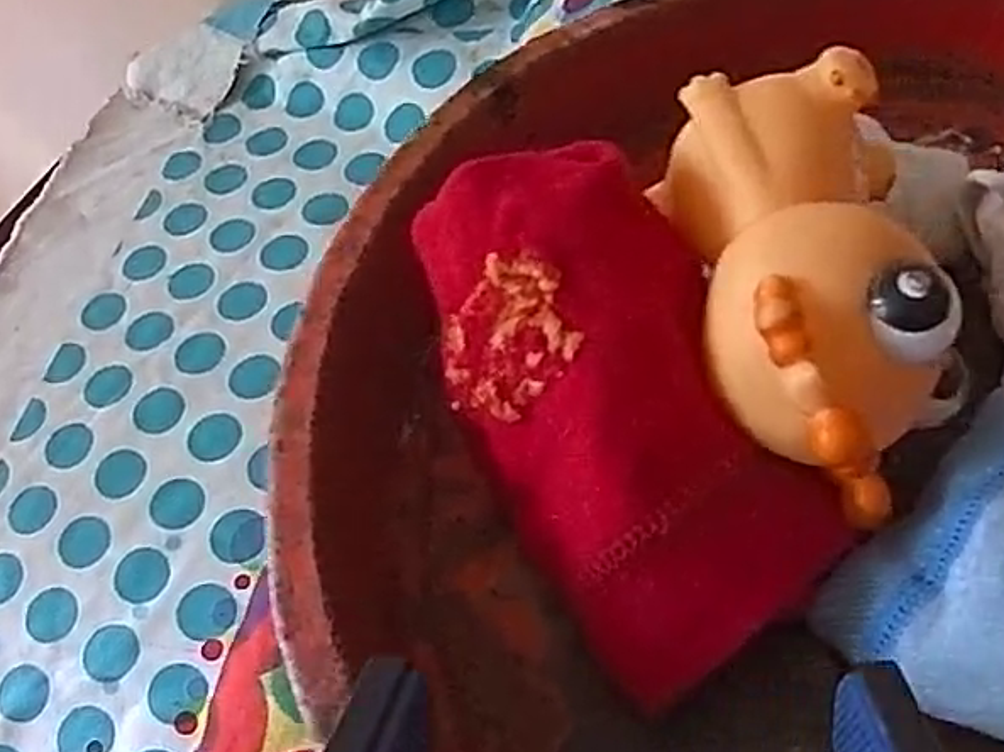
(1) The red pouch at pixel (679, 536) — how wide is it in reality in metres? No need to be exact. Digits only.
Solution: 0.04
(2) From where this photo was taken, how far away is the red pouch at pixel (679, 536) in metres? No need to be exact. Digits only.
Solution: 0.17
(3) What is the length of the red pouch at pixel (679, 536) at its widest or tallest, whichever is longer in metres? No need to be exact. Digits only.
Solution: 0.10
